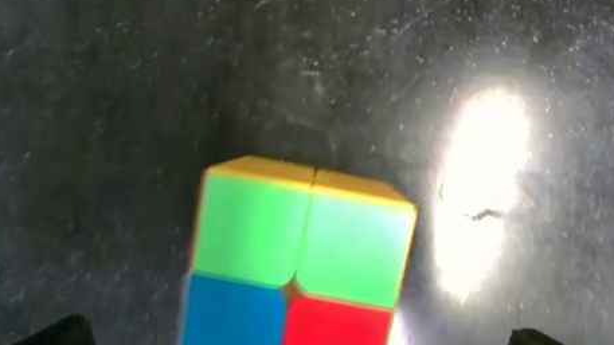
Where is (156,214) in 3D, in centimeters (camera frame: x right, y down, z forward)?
(-5.4, 1.5, 15.8)

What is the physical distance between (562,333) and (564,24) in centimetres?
10.7

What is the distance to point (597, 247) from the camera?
15.1 centimetres

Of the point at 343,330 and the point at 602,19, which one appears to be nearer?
the point at 343,330

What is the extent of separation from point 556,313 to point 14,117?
0.21 metres

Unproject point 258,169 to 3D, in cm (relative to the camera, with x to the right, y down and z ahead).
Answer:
(-1.3, -0.1, 12.0)

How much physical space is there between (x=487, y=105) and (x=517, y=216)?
0.131 feet

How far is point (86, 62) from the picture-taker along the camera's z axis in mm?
154

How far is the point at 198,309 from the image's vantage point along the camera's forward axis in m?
0.11

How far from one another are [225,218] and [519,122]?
105mm

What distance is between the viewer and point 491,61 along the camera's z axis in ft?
0.49

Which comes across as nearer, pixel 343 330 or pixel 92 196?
pixel 343 330

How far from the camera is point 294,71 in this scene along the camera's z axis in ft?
0.50

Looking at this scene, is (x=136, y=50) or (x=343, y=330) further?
(x=136, y=50)

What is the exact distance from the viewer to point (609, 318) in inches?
6.01

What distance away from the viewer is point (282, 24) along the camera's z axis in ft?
0.49

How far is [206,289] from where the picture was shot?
0.11 meters

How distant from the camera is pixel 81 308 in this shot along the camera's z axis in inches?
6.39

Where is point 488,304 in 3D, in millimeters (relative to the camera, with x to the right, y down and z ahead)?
(65, 47, 155)

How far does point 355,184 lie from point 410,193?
0.116ft

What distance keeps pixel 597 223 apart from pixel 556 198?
1.7cm
